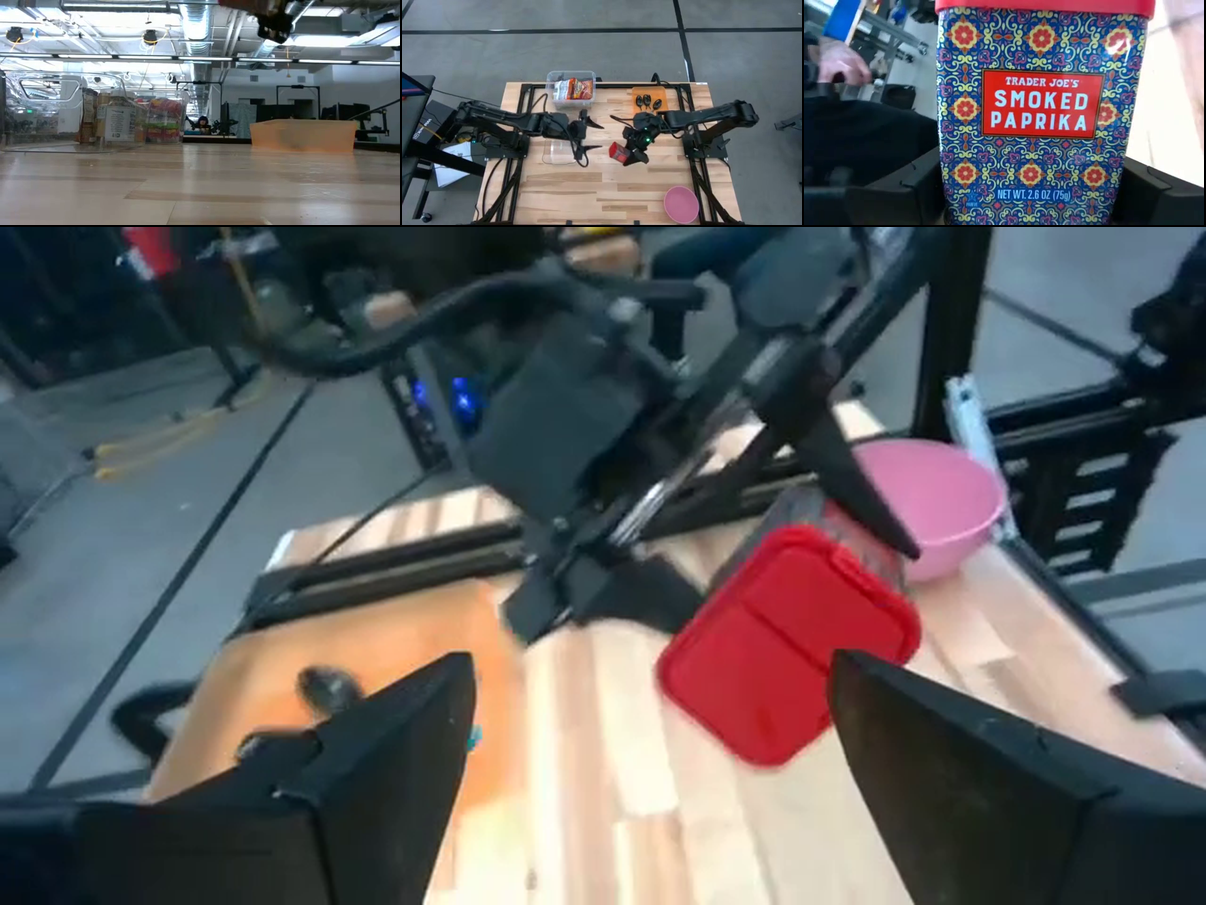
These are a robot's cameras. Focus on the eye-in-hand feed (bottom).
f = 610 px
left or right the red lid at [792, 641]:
Right
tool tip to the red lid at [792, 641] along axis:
0.052 meters
